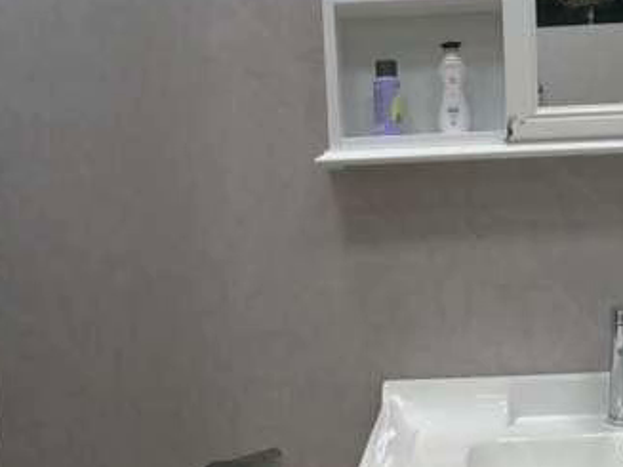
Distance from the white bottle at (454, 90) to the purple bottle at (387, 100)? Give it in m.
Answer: 0.1m
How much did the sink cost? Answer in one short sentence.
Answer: The photo can't tell me what the sink cost.
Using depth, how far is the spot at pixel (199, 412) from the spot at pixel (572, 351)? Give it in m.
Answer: 0.6m
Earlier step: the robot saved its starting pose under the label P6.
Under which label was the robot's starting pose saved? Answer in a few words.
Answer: Label P6
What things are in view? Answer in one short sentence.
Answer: There is a white wall cabinet with a mirror, two bottles on its shelf, a white sink, part of a metal faucet, and a grey wall.
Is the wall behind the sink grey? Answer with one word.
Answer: Yes
